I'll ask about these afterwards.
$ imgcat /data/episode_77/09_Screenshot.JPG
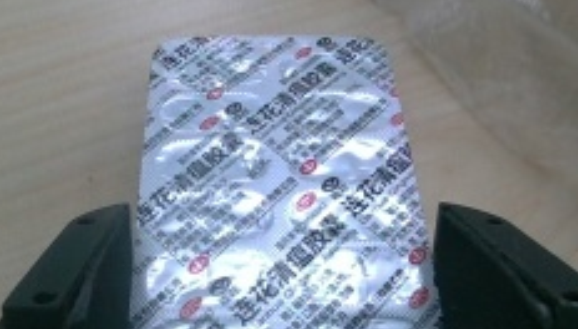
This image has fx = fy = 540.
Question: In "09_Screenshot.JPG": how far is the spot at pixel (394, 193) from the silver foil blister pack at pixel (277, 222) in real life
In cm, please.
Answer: 2 cm

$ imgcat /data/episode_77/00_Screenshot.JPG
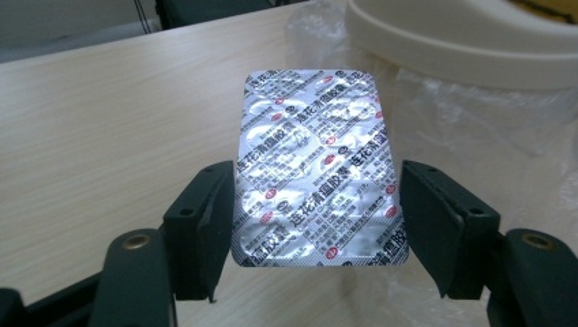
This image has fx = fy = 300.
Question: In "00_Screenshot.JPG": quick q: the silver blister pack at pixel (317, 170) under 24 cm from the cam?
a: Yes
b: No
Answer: a

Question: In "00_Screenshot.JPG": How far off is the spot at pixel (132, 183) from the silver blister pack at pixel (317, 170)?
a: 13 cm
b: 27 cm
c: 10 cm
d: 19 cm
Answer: d

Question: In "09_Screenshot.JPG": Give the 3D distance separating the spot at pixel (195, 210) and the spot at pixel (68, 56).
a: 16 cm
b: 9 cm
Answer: b

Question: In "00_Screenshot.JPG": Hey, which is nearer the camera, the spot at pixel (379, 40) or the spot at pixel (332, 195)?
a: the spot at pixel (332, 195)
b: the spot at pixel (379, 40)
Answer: a

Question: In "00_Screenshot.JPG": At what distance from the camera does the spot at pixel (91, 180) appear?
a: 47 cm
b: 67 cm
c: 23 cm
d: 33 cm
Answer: c

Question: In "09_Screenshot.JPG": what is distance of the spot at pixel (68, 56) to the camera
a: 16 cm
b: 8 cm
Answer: a

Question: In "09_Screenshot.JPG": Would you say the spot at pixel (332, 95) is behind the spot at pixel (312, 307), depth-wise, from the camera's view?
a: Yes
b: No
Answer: a

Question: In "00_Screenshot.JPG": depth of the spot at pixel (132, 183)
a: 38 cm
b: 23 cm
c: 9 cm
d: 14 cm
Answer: b

